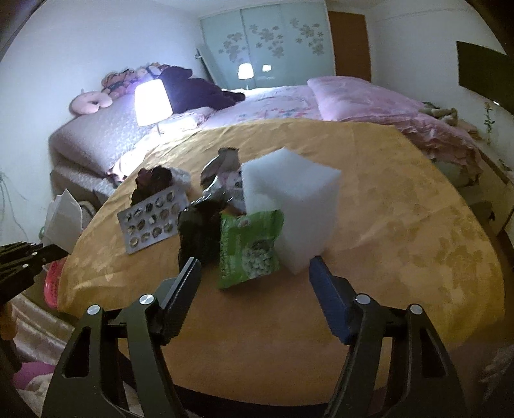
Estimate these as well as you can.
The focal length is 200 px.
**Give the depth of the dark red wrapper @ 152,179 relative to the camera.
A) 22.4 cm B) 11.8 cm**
A

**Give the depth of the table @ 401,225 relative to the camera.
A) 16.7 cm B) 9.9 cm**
A

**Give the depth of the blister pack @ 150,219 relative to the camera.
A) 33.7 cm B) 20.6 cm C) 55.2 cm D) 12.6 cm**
B

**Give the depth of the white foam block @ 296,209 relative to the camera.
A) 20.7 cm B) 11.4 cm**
B

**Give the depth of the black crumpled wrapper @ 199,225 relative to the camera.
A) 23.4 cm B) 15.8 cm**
B

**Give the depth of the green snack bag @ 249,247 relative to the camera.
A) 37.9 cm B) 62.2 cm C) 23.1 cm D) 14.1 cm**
D

